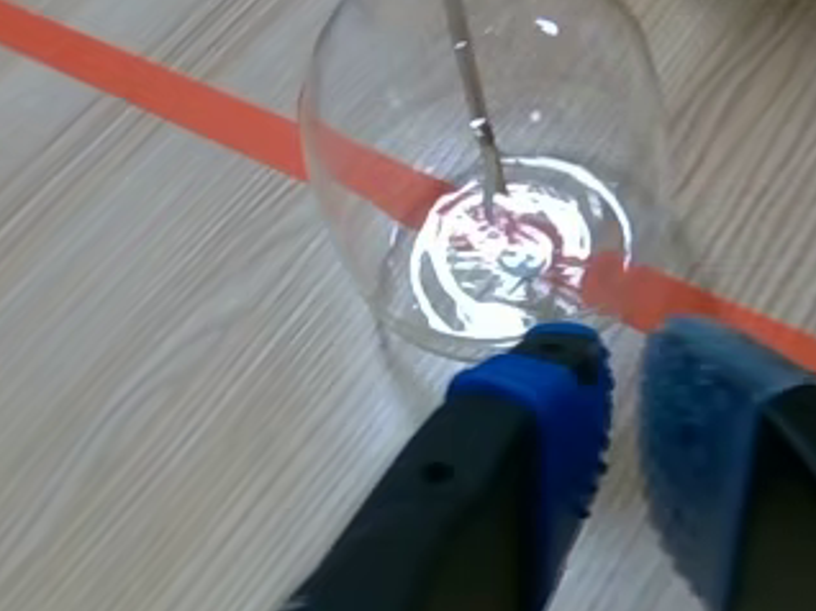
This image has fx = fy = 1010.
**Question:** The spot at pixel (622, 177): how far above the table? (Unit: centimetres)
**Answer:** 5.0

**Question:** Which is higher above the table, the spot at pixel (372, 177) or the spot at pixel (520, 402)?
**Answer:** spot at pixel (520, 402)

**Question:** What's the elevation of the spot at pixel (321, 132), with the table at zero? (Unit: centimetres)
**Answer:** 7.3

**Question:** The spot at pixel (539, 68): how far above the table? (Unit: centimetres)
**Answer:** 8.3

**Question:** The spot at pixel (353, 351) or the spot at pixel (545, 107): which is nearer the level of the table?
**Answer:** spot at pixel (353, 351)

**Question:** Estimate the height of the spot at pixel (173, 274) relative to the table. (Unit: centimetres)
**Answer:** 0.0

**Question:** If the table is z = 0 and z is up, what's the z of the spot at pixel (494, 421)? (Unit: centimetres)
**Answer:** 15.6

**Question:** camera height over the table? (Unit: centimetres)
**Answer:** 24.2

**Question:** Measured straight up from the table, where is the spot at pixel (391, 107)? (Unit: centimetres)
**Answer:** 8.3

